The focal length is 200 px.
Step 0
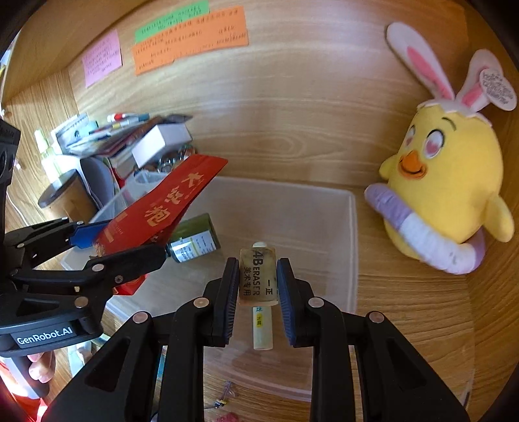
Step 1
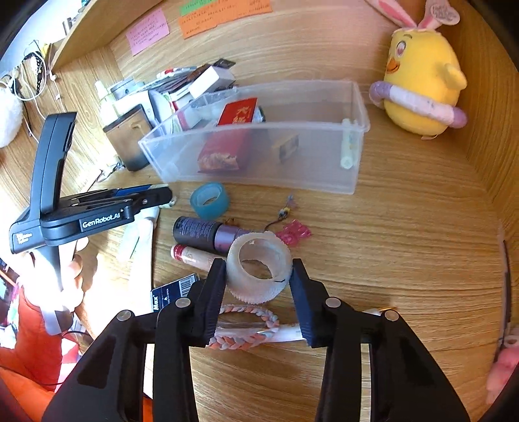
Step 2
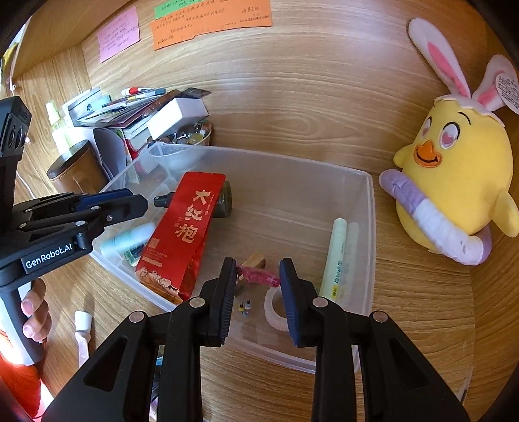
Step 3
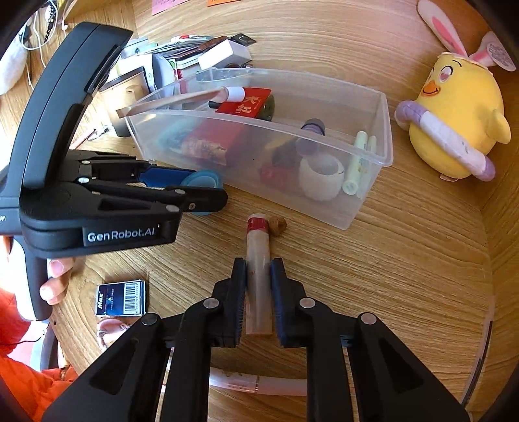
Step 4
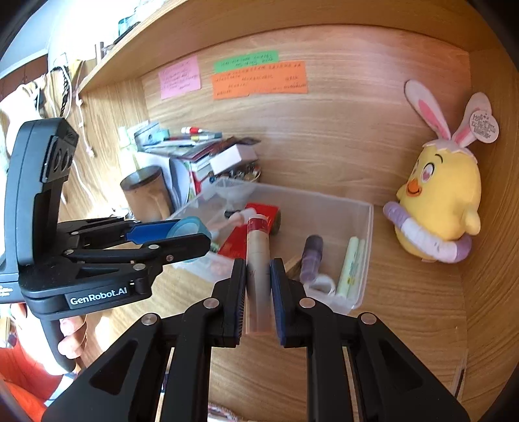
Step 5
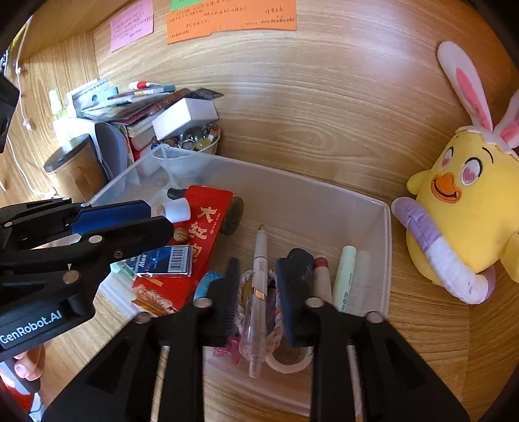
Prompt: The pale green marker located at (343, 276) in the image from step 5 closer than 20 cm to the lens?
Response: yes

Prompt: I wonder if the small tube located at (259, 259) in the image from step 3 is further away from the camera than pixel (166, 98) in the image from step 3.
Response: no

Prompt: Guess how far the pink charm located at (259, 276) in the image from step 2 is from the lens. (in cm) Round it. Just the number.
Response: 13

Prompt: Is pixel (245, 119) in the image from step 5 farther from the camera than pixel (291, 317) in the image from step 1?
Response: yes

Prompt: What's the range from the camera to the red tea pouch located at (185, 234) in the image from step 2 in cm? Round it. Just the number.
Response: 18

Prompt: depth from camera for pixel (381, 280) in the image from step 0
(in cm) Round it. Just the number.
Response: 17

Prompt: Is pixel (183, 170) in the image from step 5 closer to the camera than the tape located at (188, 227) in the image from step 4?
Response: no

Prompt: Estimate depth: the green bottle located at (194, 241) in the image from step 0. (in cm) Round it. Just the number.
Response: 19

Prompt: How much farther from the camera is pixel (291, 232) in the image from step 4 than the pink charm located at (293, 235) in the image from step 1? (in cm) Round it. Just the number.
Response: 16

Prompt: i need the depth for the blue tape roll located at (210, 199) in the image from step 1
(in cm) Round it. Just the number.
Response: 21

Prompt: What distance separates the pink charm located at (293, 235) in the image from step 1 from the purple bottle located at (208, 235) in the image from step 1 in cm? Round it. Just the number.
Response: 7

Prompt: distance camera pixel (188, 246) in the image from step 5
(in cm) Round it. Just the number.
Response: 16

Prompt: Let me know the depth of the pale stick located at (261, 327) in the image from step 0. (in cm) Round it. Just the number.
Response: 14

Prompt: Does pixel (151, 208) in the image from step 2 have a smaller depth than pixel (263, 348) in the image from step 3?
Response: no

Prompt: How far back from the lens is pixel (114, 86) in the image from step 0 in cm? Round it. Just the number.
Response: 26

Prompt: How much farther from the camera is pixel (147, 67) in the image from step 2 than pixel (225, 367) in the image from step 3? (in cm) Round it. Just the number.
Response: 16

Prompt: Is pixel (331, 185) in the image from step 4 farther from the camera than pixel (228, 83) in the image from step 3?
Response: yes

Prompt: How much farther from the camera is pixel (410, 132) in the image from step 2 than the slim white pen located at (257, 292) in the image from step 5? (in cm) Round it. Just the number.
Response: 7

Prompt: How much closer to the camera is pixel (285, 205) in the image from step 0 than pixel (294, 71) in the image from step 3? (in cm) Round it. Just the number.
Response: 10

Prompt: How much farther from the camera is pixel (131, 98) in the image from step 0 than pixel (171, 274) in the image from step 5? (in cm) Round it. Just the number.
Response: 13

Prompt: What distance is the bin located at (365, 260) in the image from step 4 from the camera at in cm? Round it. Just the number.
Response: 17

